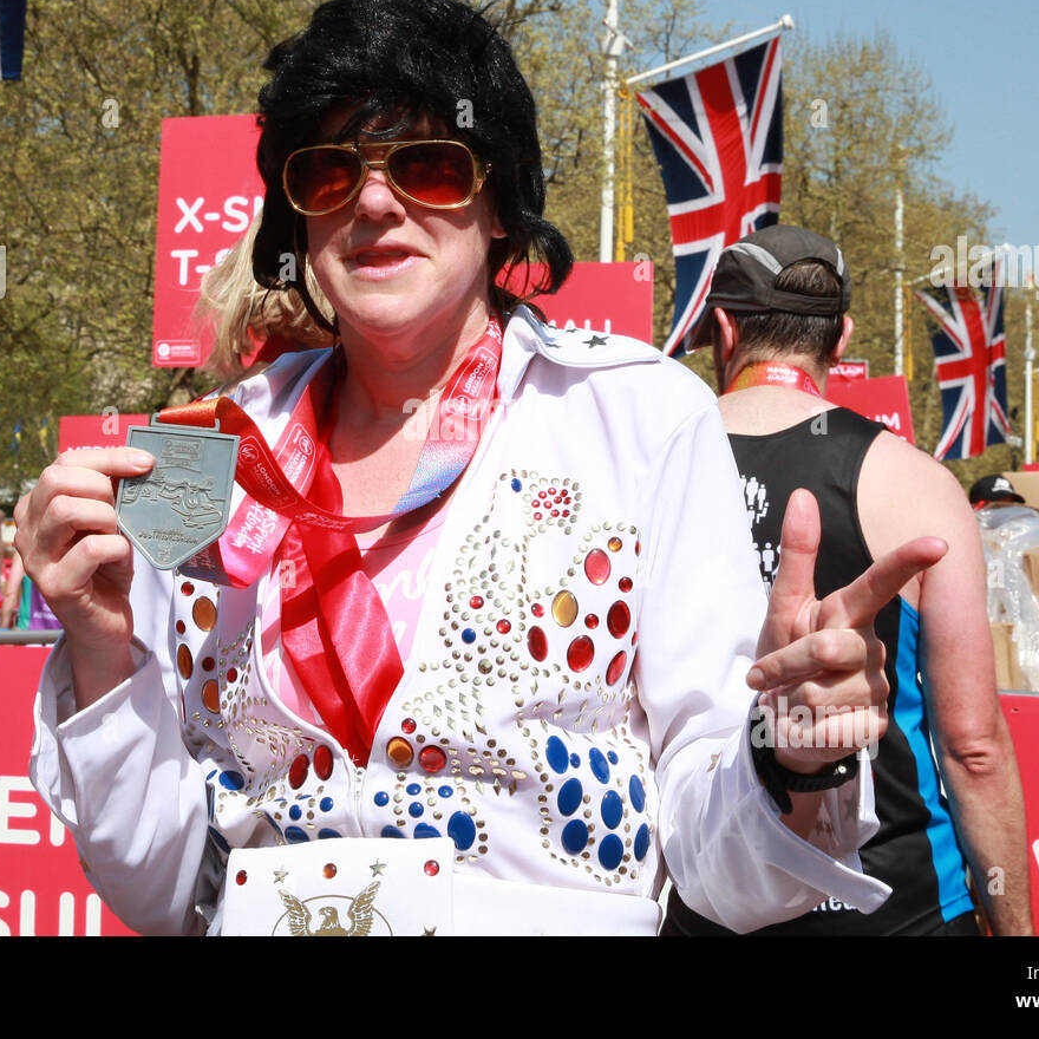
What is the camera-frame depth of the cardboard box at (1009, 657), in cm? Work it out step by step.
Opposite edges: (1004, 622), (1012, 690)
Physical size across the line of sight ≈ 24.6 cm
Size in the image = √((1012 - 1004)² + (690 - 622)²) = 68 px
Focal length ≈ 1400 px
Distance from the camera = focal length · physical size / size in the image = 1400 · 24.6 / 68 = 506.5 cm
